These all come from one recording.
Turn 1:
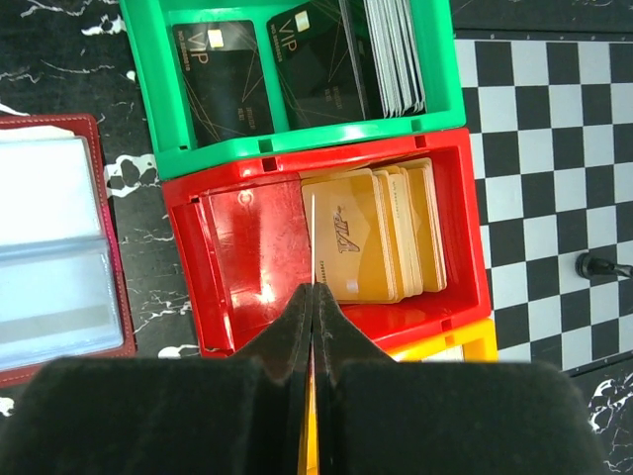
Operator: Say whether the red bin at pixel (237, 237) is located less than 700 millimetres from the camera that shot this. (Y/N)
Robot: Y
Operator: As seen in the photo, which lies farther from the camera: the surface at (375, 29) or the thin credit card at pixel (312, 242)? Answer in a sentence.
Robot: In this photo, of the surface at (375, 29) and the thin credit card at pixel (312, 242), the more distant one is the thin credit card at pixel (312, 242).
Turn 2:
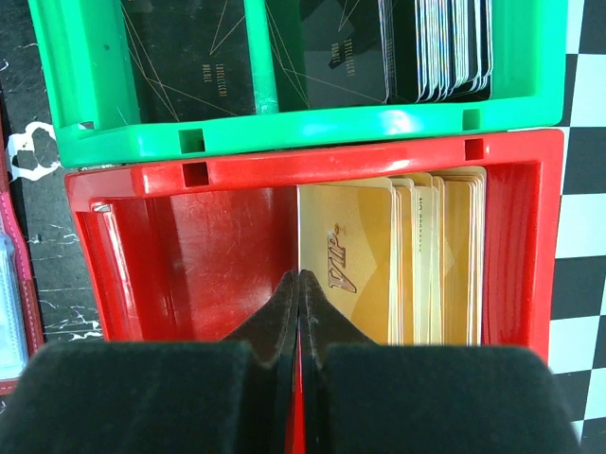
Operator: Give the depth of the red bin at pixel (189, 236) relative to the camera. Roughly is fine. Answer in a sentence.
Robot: The distance between the lens and the red bin at pixel (189, 236) is 186 millimetres.
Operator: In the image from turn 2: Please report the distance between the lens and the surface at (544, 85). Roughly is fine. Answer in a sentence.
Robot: Seen from the camera, the surface at (544, 85) lies at a depth of 123 millimetres.
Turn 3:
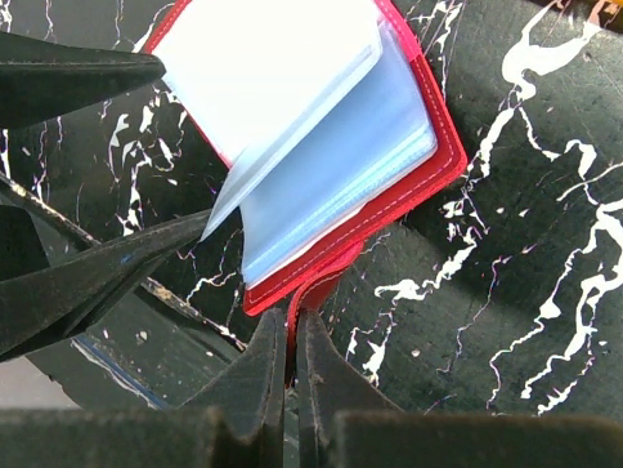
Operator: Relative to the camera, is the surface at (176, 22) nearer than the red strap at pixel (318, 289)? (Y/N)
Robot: N
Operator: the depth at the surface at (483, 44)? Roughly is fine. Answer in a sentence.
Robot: The surface at (483, 44) is at a depth of 186 millimetres.
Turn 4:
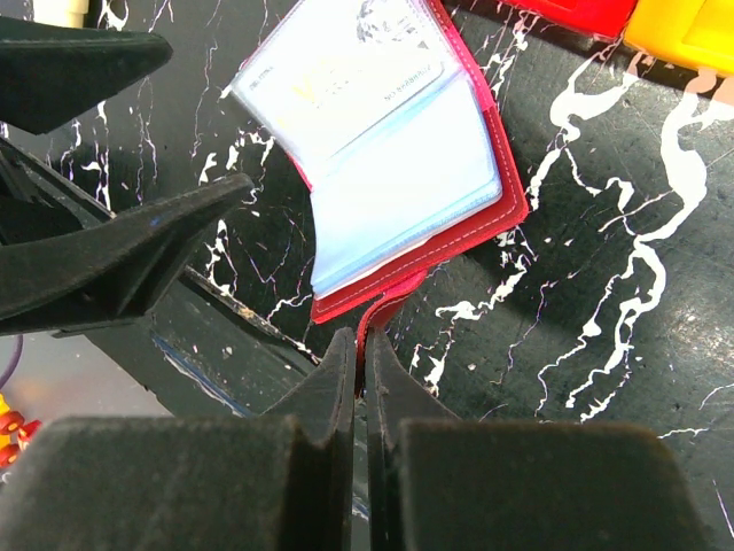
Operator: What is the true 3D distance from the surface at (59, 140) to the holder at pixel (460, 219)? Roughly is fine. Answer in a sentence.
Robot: Measured in 3D, the distance from the surface at (59, 140) to the holder at pixel (460, 219) is 343 millimetres.
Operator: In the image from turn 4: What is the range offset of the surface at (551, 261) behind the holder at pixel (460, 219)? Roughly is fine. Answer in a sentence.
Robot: The additional distance from the camera to the surface at (551, 261), beyond the holder at pixel (460, 219), is 35 millimetres.
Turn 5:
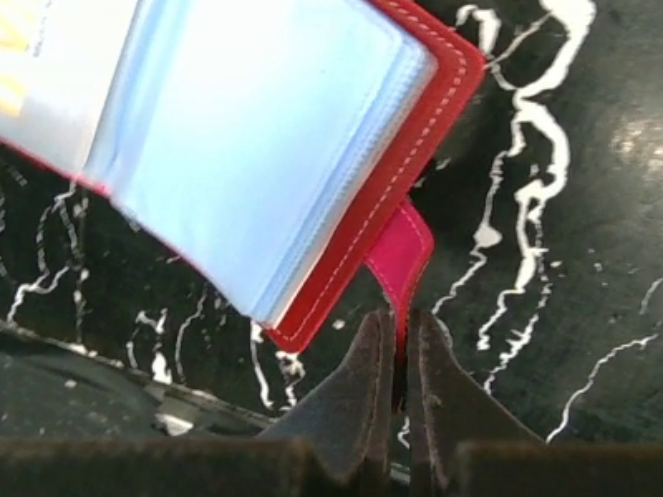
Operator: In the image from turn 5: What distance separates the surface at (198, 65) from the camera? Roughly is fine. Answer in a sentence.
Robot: The surface at (198, 65) lies at roughly 173 millimetres from the camera.
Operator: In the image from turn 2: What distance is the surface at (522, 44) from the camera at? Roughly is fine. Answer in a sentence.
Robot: The surface at (522, 44) appears at a camera distance of 127 millimetres.
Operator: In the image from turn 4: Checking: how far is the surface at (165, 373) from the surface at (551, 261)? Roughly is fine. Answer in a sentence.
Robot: As the crow flies, the surface at (165, 373) to the surface at (551, 261) is 304 millimetres.
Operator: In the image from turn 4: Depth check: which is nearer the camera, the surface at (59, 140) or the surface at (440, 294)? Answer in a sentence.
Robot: Of the surface at (59, 140) and the surface at (440, 294), the shallower in depth is the surface at (440, 294).
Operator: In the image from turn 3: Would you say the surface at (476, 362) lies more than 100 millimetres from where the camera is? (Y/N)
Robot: Y
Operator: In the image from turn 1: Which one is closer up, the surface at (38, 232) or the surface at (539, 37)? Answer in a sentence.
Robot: In the depth comparison of the surface at (38, 232) and the surface at (539, 37), the closer one is the surface at (38, 232).
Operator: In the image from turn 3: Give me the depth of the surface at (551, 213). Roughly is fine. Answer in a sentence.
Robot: In camera coordinates, the surface at (551, 213) has a depth of 188 millimetres.
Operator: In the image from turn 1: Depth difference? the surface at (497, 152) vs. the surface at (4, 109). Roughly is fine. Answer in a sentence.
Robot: The additional distance from the camera to the surface at (497, 152), beyond the surface at (4, 109), is 81 millimetres.
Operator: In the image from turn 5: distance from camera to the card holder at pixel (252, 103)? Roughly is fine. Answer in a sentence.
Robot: The card holder at pixel (252, 103) is at a depth of 170 millimetres.
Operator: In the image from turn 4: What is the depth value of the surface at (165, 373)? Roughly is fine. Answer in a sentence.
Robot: Seen from the camera, the surface at (165, 373) lies at a depth of 360 millimetres.
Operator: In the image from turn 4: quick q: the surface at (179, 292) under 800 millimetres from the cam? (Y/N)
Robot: Y
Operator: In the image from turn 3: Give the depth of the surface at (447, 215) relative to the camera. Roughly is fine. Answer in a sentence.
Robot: Along the camera's viewing axis, the surface at (447, 215) is 206 millimetres out.
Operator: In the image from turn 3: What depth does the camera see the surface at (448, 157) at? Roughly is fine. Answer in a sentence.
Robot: Looking through the camera, the surface at (448, 157) is about 151 millimetres away.
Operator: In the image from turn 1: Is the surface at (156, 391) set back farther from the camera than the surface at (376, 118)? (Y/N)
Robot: N
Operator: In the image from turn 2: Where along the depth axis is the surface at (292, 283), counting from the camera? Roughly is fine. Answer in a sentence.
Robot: The picture puts the surface at (292, 283) at a depth of 127 millimetres.
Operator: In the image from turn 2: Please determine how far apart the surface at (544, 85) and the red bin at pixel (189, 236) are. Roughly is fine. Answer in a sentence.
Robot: The Euclidean distance from the surface at (544, 85) to the red bin at pixel (189, 236) measures 160 millimetres.
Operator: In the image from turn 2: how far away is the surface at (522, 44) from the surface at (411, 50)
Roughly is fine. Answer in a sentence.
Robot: Going straight from the surface at (411, 50) to the surface at (522, 44) covers 37 millimetres.
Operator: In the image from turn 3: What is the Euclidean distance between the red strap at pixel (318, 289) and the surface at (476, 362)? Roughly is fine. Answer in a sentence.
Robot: The red strap at pixel (318, 289) and the surface at (476, 362) sit about 93 millimetres from each other.
